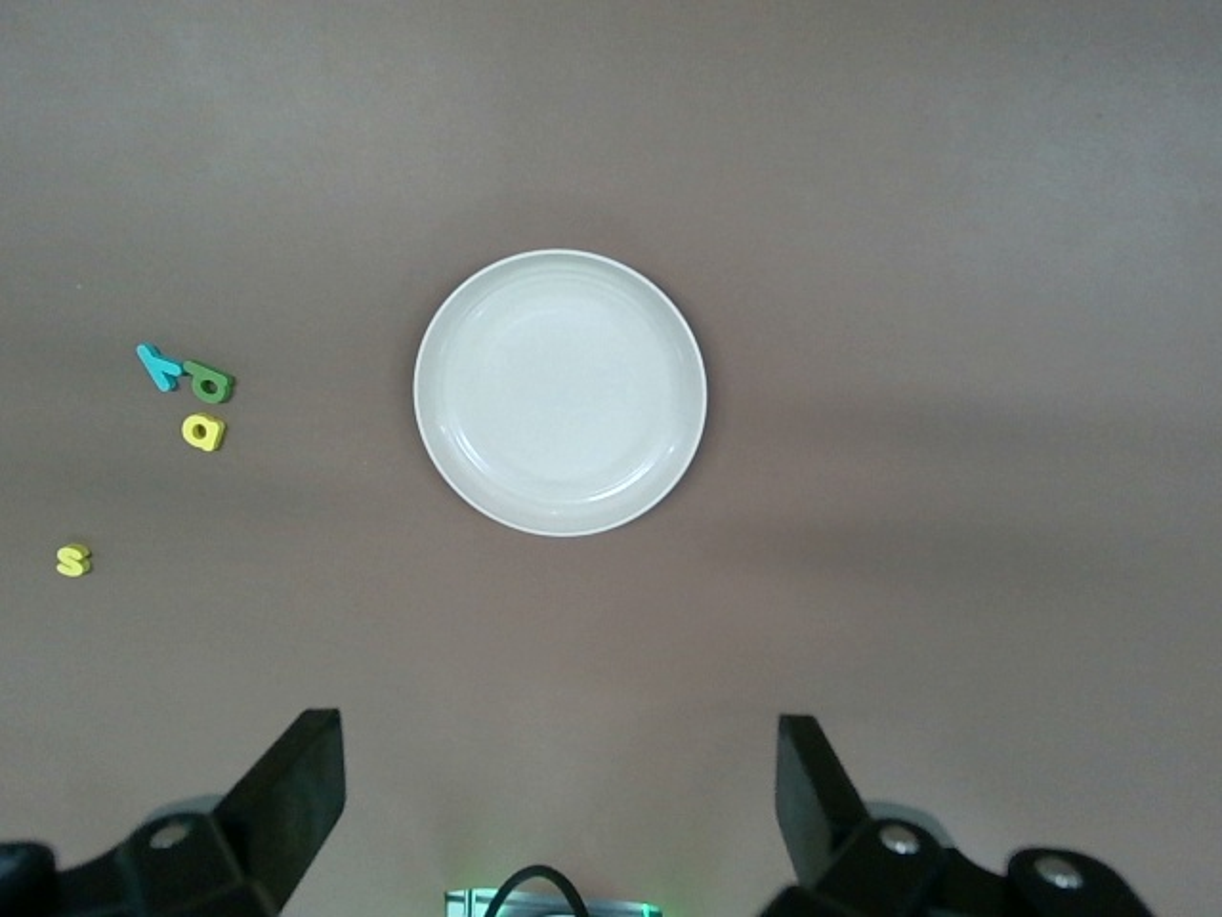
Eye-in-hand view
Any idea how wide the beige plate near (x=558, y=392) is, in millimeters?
201 millimeters
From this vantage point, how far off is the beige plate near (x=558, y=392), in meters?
0.52 meters
